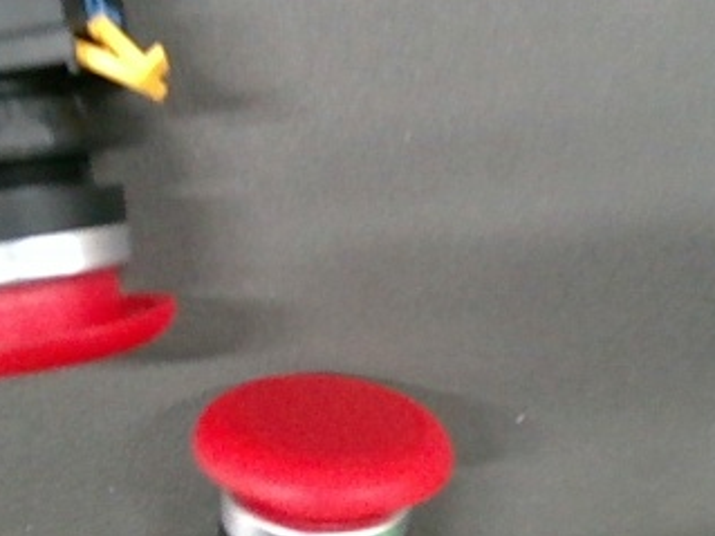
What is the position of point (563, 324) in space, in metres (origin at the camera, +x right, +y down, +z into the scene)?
(0.035, 0.010, 0.147)

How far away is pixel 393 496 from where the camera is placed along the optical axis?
0.397 feet

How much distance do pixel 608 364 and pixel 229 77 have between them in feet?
0.260

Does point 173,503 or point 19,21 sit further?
point 173,503

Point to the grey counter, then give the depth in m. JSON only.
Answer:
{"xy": [635, 164], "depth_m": 0.142}

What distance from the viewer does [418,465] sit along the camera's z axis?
12.5 centimetres

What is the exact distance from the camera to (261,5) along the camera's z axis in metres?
0.138

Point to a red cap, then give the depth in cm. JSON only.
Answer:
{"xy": [323, 445], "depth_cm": 12.6}

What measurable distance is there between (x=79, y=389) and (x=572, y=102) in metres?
0.096

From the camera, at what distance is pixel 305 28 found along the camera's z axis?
0.138m

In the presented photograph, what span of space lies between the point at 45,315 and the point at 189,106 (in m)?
0.043

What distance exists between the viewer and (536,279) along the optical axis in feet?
0.478

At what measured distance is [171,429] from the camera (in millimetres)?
152

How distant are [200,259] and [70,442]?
4.1cm

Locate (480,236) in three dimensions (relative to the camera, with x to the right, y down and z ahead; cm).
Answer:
(2.0, -0.5, 14.5)

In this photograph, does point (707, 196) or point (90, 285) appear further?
point (707, 196)

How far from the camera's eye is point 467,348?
0.148 m

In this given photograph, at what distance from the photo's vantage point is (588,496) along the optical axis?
15.3 centimetres

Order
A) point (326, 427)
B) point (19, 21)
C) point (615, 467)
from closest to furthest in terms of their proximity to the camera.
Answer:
point (19, 21)
point (326, 427)
point (615, 467)
